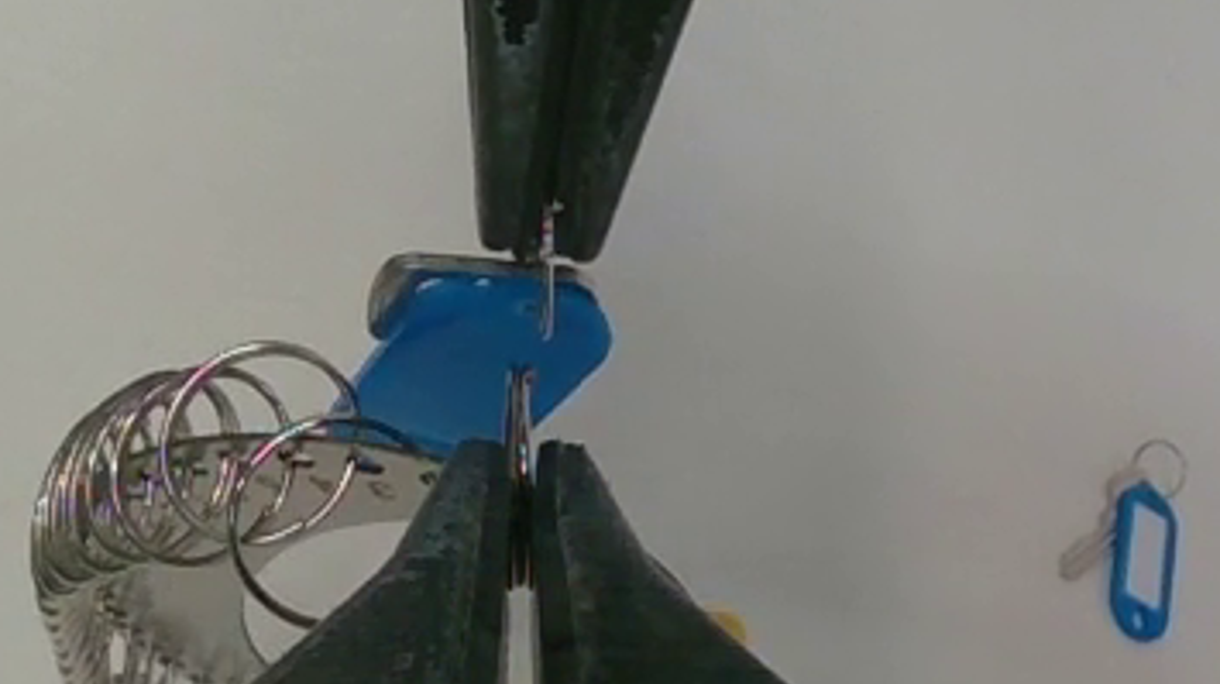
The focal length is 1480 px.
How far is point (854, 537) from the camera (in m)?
0.390
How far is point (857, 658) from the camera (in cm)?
37.6
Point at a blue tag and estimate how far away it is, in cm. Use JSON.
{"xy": [1149, 531], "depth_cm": 44.1}
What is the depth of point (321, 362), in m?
0.326
